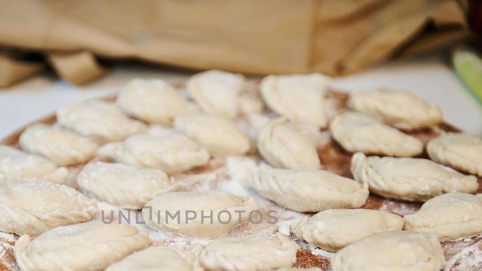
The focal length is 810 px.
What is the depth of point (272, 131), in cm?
62.1
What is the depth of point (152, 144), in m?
0.601
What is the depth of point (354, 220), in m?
0.522
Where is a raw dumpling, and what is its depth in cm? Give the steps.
Location: (77, 248)
Endpoints: (16, 259), (147, 237)
Size in the image = sqrt((147 - 16)**2 + (259 - 237)**2) = 133 px
True size ~ 8.2 cm
Depth = focal length * true size / size in the image = 810 * 8.2 / 133 = 49.9 cm
